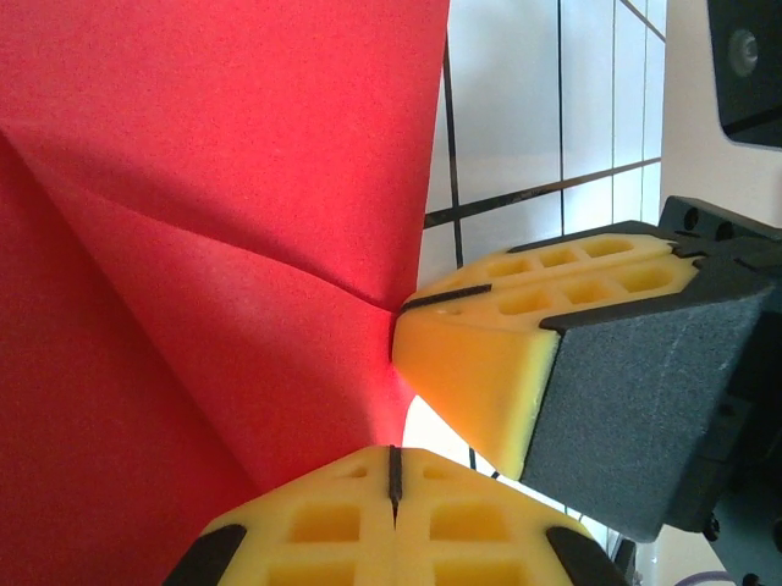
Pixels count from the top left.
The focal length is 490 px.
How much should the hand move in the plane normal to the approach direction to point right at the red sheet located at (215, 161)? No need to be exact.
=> 3 centimeters to the left and 6 centimeters up
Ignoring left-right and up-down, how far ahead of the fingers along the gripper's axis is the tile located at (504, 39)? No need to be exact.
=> 11 centimeters
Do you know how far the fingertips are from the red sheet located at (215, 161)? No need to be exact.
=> 7 centimeters
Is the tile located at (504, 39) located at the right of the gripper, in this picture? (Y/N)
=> Y
